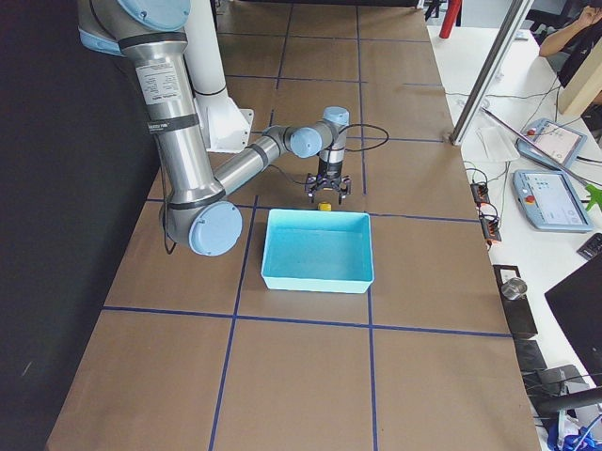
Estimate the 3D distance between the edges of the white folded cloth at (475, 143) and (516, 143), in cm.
17.5
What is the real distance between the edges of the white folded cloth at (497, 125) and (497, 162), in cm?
21.9
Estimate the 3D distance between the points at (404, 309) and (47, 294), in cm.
99.7
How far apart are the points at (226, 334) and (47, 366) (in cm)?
49.7
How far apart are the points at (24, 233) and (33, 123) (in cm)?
26.0
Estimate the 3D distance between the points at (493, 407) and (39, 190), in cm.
126.3
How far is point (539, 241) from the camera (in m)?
1.30
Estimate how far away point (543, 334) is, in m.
1.09
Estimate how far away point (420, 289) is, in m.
1.07
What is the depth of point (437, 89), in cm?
165.0
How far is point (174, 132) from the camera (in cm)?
63.5
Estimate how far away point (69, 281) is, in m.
1.02
